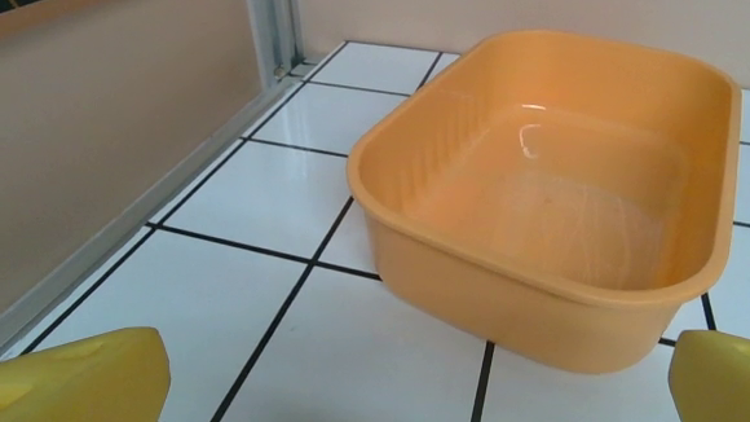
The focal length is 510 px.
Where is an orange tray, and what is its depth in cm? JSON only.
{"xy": [547, 194], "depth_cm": 32.0}
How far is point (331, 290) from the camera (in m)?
0.26
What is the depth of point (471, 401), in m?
0.21
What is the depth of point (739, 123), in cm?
26.8
